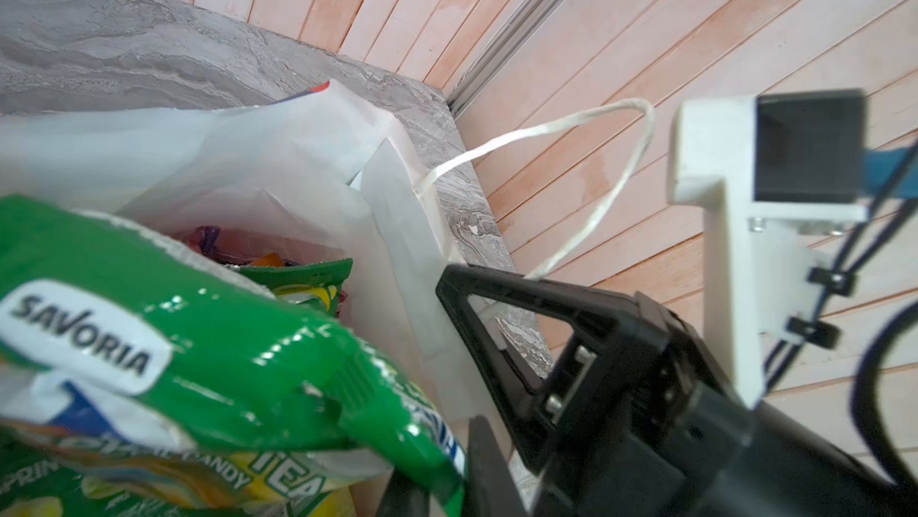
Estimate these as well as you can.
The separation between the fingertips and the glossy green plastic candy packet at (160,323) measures 6.8 cm.
